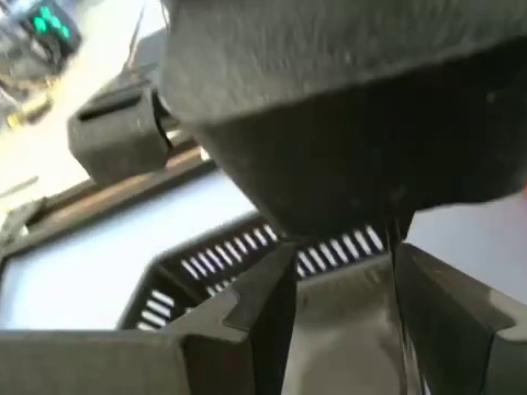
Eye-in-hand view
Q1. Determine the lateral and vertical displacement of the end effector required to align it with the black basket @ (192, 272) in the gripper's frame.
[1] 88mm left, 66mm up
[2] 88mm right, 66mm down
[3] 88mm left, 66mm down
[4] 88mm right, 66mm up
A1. 3

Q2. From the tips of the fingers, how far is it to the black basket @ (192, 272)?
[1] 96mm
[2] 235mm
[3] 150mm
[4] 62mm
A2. 3

